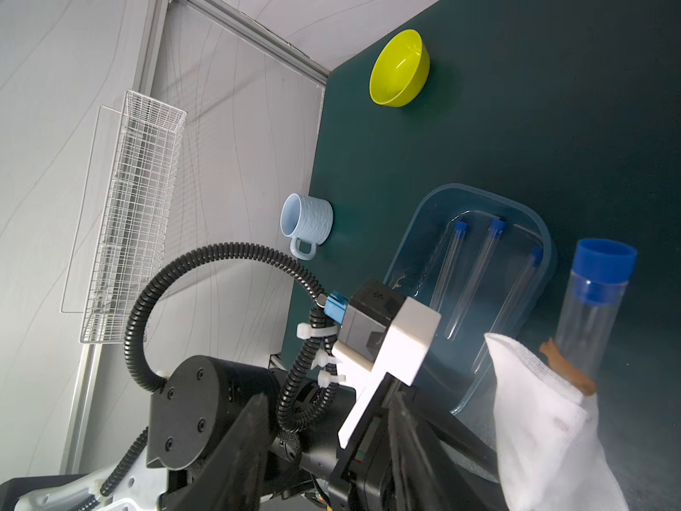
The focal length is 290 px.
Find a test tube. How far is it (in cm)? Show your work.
Pixel: (497, 226)
Opposite edges: (448, 339), (500, 220)
Apparent size = sqrt((500 - 448)^2 + (339 - 220)^2) = 130 px
Actual size: about 15.8 cm
Distance from the camera = focal length * actual size / apparent size = 290 * 15.8 / 130 = 35.2 cm
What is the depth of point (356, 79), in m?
0.662
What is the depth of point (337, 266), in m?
0.607
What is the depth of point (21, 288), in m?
0.491
